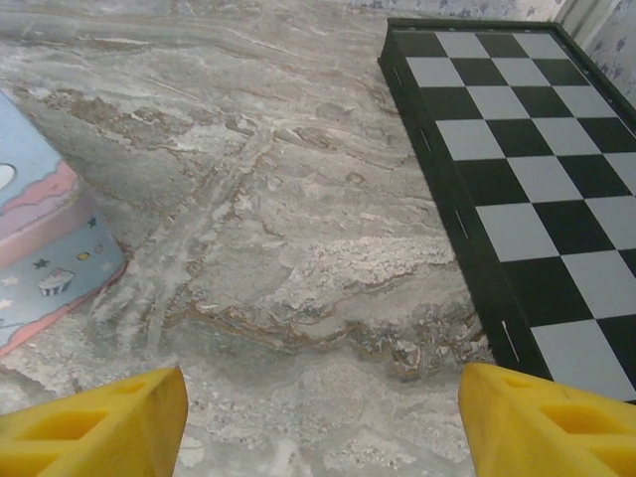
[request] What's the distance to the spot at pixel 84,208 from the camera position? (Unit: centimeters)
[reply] 18 cm
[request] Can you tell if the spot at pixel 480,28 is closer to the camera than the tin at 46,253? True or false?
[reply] false
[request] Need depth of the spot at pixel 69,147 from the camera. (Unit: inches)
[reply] 11 in
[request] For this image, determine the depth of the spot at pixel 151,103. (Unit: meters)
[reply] 0.32 m
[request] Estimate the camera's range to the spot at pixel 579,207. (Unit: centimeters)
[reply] 25 cm
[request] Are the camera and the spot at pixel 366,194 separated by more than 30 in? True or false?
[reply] false
